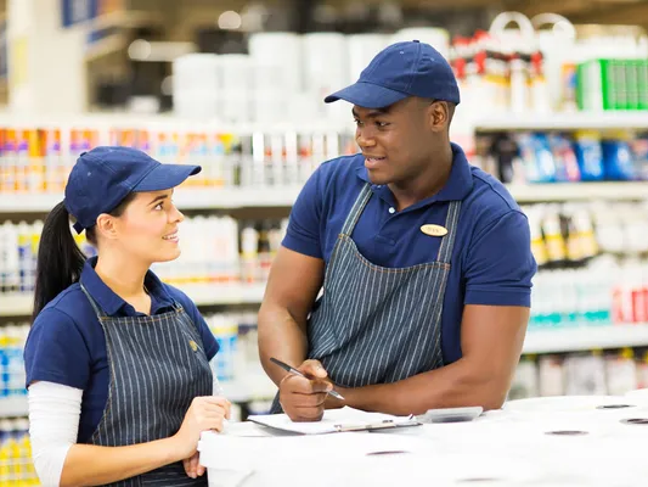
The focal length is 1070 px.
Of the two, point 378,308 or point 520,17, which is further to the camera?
point 520,17

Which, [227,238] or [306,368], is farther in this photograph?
[227,238]

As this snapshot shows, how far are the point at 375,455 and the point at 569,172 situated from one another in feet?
14.5

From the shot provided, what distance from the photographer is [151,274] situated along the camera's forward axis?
2.76 meters

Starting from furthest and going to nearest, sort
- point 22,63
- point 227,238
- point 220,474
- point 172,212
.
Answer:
point 22,63 → point 227,238 → point 172,212 → point 220,474

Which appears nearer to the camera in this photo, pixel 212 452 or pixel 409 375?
pixel 212 452

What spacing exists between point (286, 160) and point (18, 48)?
347cm

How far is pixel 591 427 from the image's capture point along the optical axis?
229cm

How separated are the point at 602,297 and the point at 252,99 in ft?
7.39

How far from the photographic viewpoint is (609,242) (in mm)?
6088

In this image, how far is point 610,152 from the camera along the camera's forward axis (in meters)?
6.26

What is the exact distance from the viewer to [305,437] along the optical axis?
86.3 inches

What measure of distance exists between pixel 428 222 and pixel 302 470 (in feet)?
3.19

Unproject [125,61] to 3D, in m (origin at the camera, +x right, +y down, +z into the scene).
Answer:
(-3.36, -3.08, 18.16)

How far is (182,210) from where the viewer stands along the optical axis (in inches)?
223

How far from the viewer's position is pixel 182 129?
546cm

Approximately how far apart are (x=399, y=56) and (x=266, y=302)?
774 millimetres

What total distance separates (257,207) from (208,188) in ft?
1.67

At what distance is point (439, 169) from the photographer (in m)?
2.81

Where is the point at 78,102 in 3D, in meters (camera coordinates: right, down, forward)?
(-1.72, -0.98, 7.51)

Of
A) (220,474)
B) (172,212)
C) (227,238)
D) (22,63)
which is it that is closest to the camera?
(220,474)

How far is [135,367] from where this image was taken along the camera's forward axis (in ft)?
8.22

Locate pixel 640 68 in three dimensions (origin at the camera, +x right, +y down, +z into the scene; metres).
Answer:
(1.84, -1.02, 6.22)
